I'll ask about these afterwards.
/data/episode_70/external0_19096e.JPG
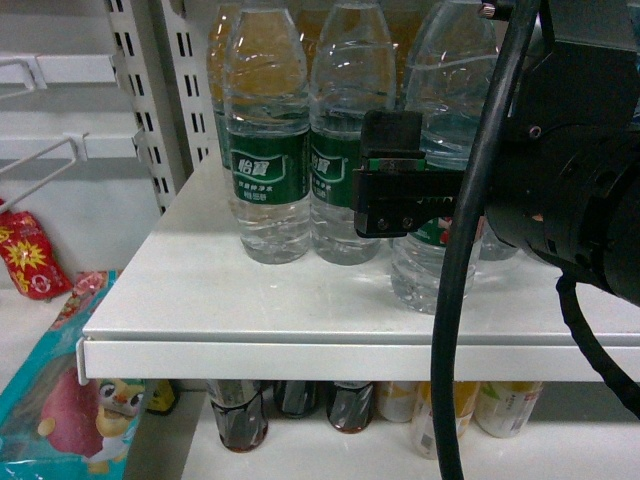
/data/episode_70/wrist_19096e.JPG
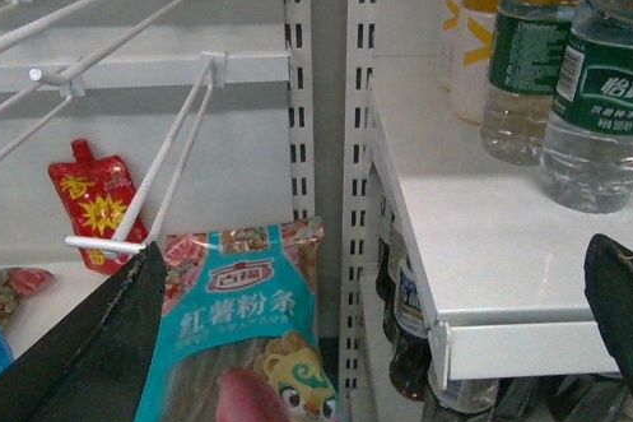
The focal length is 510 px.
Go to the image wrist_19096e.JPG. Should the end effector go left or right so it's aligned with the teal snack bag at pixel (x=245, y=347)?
left
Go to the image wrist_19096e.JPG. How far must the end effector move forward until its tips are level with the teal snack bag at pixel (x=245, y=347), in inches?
approximately 9.9 in
